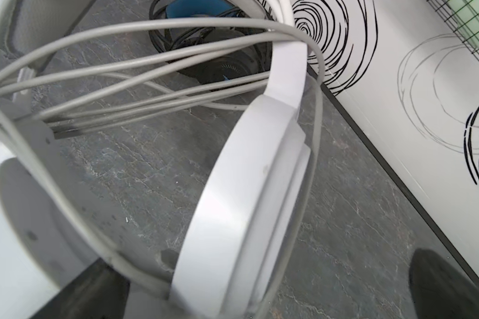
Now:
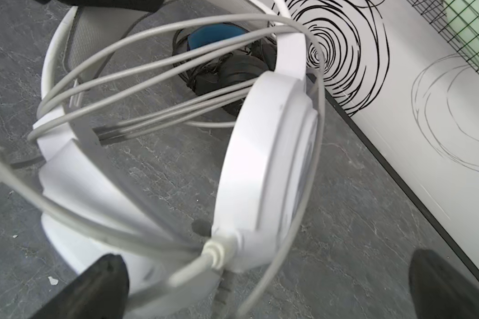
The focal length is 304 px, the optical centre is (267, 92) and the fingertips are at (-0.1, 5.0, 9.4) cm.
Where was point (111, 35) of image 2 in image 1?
[70, 7]
